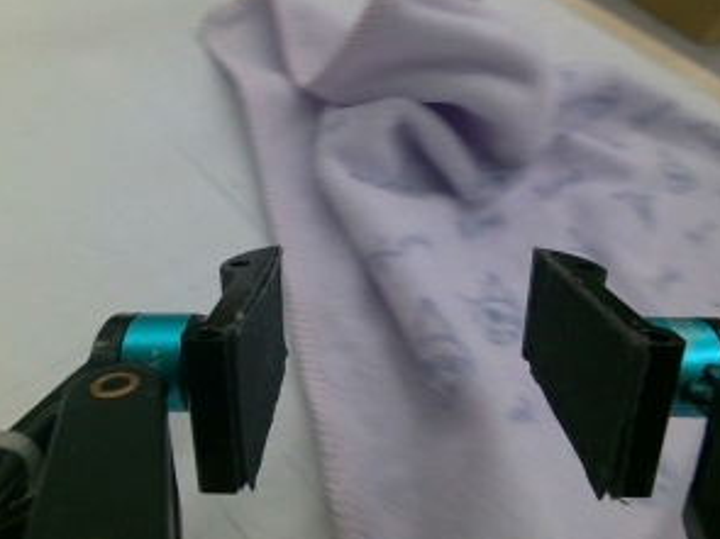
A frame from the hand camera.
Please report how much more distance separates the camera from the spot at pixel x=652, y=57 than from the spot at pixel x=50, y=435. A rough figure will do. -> Around 32 centimetres
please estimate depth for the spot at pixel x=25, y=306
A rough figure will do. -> Around 15 centimetres
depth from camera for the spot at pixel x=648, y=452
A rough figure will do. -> Around 7 centimetres
